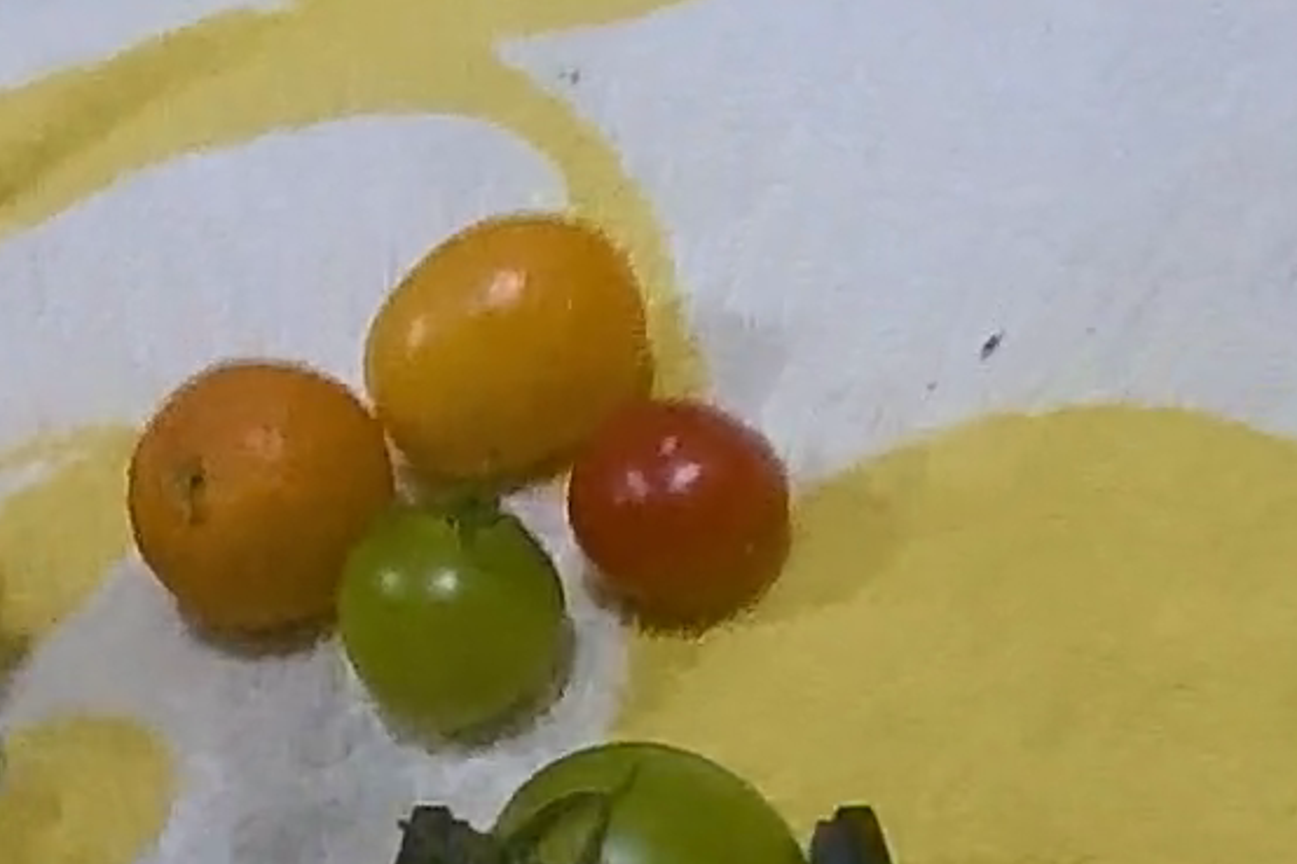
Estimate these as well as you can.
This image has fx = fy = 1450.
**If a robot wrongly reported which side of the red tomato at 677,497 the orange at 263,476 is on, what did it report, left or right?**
right

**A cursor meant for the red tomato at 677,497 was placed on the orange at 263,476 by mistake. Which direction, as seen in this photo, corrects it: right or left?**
right

